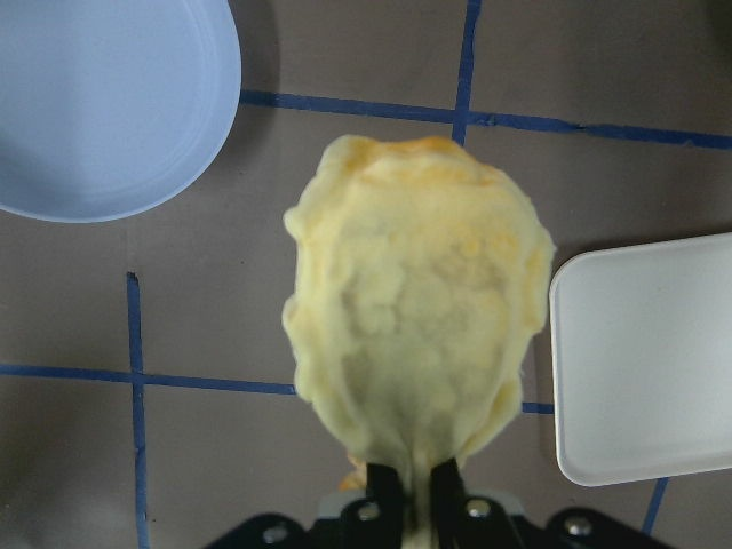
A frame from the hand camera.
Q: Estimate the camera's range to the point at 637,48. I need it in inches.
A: Depth: 14.9 inches.
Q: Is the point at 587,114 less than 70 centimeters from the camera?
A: yes
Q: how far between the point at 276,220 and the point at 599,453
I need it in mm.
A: Somewhere around 351 millimeters.
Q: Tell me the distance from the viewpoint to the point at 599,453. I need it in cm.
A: The camera is 47.7 centimeters from the point at 599,453.
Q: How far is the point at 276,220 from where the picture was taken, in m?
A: It's roughly 0.414 meters from the lens.
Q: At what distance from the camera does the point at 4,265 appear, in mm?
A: I'd estimate 425 millimeters.
